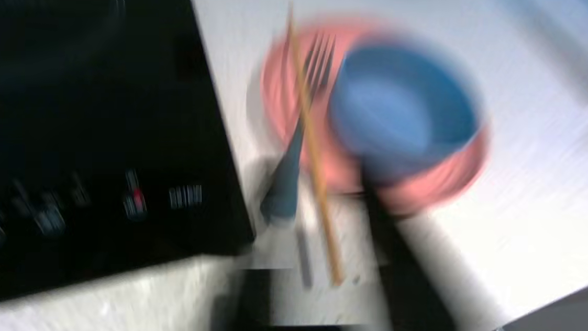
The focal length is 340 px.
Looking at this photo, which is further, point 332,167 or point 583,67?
point 583,67

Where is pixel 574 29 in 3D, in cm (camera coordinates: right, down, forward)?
(33.0, -15.9, 40.7)

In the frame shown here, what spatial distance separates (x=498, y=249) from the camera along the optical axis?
270 mm

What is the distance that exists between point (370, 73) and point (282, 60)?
77 millimetres

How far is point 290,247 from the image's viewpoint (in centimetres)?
23.5

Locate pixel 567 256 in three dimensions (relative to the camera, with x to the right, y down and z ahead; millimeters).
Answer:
(227, 76, 281)

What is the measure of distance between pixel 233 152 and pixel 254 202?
0.042 meters

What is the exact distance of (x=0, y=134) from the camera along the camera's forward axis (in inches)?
8.80

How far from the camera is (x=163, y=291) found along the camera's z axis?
20.5cm

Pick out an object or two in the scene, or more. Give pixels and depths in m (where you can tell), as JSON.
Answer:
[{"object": "silver fork", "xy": [319, 62], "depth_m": 0.299}, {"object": "blue-grey bowl", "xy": [403, 104], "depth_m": 0.301}, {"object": "wooden chopstick", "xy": [317, 162], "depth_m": 0.248}, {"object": "pink plate", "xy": [280, 94], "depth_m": 0.282}, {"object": "black cooktop", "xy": [89, 115]}]

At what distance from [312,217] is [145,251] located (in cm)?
11.5

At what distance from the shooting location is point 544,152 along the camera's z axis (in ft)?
1.111

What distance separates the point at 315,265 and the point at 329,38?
20.4cm

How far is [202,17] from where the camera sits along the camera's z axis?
33.6cm

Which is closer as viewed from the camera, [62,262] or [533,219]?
[62,262]

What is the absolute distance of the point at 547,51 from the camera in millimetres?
432

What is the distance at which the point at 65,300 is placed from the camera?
192 millimetres

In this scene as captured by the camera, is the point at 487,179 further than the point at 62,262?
Yes
